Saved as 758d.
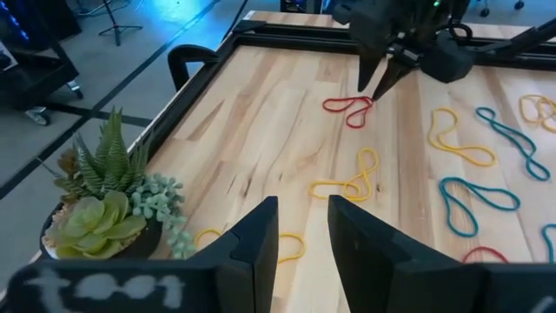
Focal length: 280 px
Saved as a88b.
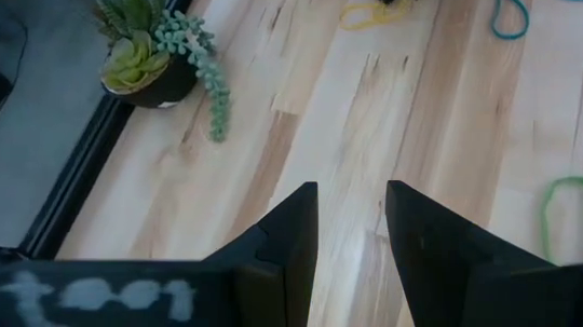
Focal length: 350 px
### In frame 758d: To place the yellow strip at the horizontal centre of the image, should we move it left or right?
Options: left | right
left

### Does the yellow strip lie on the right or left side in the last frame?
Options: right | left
right

